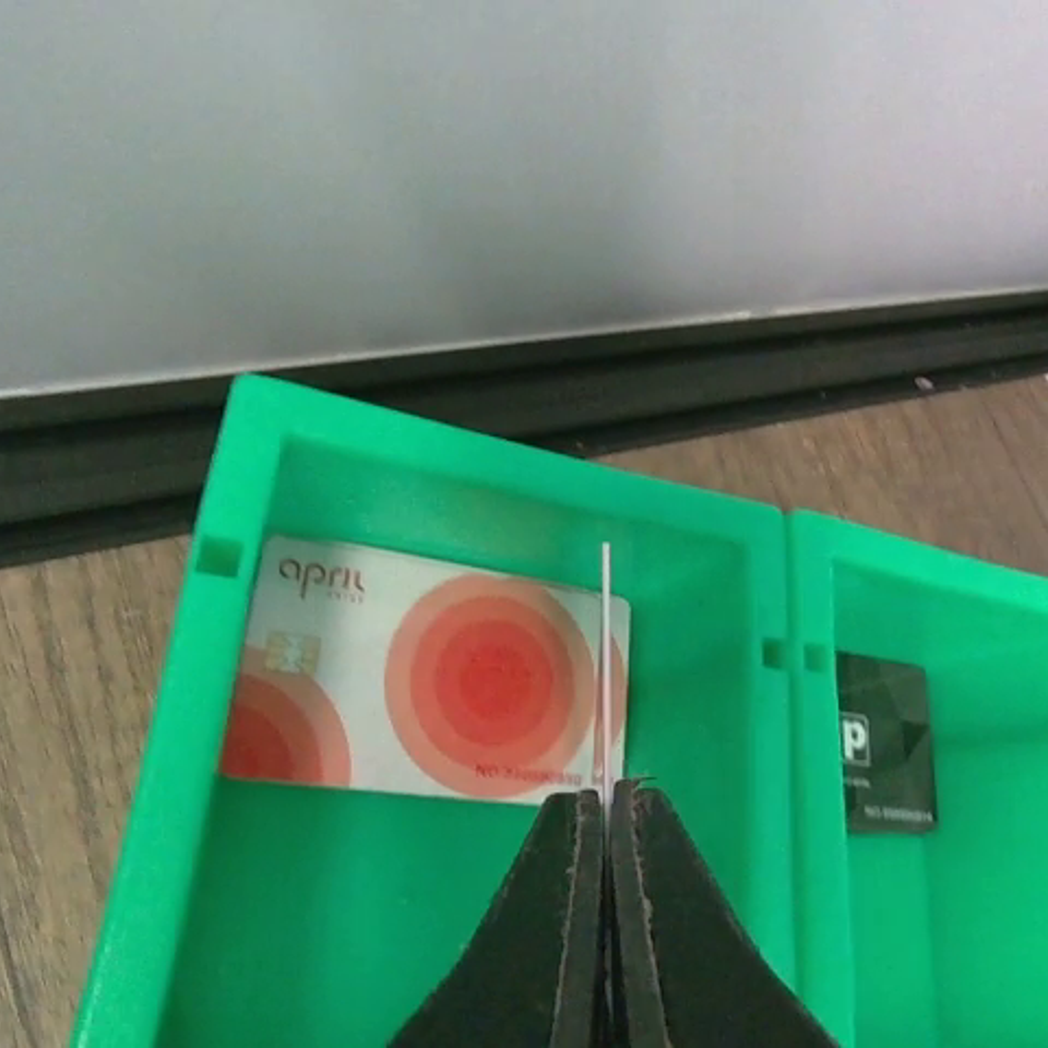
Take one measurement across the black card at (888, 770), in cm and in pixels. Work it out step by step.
Real size ~ 5.4 cm
Edge pixels: (880, 659), (893, 831)
Size in the image = sqrt((893 - 880)**2 + (831 - 659)**2) = 172 px
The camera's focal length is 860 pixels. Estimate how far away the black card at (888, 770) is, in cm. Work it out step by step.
Depth = focal length * real size / size in the image = 860 * 5.4 / 172 = 27.0 cm
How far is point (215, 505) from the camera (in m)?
0.14
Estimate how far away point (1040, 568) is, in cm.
35.5
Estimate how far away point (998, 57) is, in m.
0.27
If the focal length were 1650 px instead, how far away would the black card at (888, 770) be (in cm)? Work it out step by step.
Depth = focal length * real size / size in the image = 1650 * 5.4 / 172 = 51.8 cm
